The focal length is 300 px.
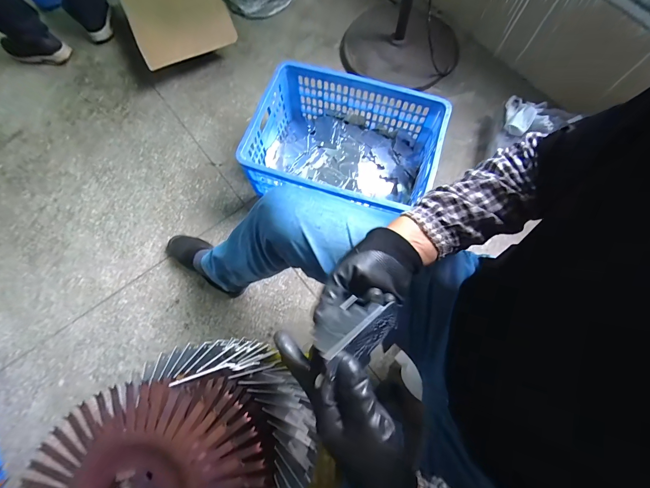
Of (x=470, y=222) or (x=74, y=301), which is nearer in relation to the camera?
(x=470, y=222)

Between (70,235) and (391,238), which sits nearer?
(391,238)

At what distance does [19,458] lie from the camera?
73.3 centimetres

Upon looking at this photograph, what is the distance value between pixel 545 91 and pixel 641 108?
0.894 meters

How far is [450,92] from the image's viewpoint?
1072mm

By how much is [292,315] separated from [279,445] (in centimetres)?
46.4

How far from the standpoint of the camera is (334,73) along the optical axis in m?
0.807

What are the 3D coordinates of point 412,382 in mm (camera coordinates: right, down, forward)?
(191, 302, 665)

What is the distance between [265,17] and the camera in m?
1.126

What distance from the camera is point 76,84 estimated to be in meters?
1.042

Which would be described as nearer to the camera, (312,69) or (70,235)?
(312,69)

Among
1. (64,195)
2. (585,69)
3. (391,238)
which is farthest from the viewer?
(64,195)

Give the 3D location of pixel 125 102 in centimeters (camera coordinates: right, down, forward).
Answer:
(-67.9, -48.1, 103.5)

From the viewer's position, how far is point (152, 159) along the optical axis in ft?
3.293

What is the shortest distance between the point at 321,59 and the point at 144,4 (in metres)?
0.591

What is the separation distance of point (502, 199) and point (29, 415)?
1.177 m

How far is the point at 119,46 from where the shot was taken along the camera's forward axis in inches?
42.15

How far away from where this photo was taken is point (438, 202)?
0.390m

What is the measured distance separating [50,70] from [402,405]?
59.14 inches

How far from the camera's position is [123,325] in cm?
87.2

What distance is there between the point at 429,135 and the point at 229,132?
2.160 ft

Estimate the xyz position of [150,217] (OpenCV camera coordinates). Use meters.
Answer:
(-0.548, -0.082, 0.956)

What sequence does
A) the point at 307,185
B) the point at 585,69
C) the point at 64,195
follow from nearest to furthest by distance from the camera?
the point at 307,185
the point at 585,69
the point at 64,195
